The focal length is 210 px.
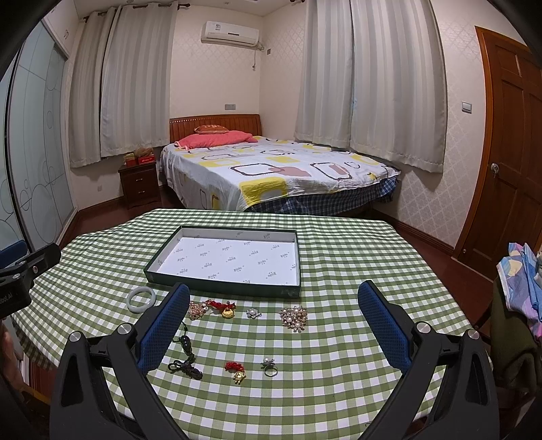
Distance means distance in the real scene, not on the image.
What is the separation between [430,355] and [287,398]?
0.25m

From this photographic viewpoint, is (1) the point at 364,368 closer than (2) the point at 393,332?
No

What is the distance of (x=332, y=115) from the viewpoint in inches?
71.43

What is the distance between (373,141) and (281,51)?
192.6 cm

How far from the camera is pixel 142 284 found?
38.5cm

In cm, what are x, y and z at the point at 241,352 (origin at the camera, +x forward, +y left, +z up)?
(27.4, 5.0, -19.3)

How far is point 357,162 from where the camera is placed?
1.46m

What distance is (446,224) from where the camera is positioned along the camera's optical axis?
4.200 feet

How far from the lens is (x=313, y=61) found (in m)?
1.73

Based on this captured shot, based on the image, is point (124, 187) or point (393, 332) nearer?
point (393, 332)

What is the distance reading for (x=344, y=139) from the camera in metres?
1.83

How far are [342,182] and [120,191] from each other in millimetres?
2543

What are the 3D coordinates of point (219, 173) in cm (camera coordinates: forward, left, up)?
(93.2, 25.3, 25.2)

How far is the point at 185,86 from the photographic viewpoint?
2095 mm

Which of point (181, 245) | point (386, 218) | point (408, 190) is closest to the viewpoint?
point (181, 245)

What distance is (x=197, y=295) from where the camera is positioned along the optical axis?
378mm

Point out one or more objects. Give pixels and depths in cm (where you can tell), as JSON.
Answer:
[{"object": "small red-gold charm", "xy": [238, 374], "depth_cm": 23.6}, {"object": "dark corded pendant", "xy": [185, 343], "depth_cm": 26.7}, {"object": "ring", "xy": [269, 369]}, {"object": "pale jade bangle", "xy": [142, 298]}, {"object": "wooden door", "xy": [508, 152]}, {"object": "red-corded gold charm", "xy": [227, 312], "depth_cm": 33.7}]

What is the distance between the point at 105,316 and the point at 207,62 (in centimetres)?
309.9
